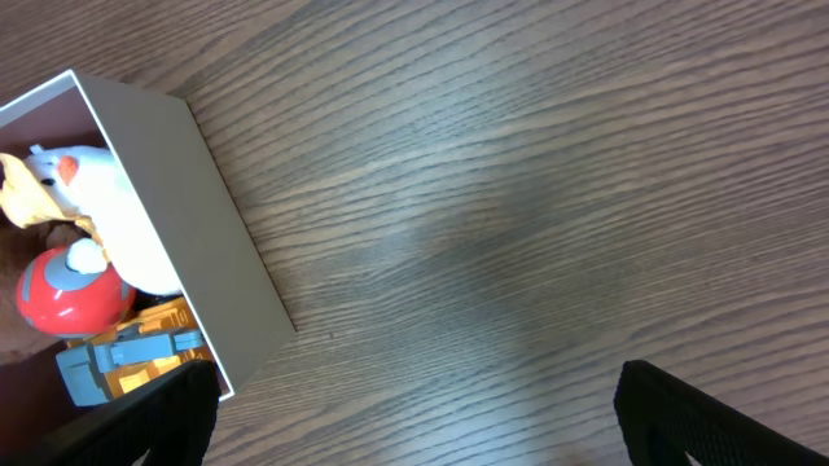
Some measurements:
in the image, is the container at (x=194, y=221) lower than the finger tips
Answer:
no
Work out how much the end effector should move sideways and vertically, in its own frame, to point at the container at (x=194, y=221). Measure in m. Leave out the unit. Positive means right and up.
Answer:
(-0.132, -0.029)
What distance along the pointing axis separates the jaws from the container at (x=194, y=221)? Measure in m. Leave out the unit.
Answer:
0.160
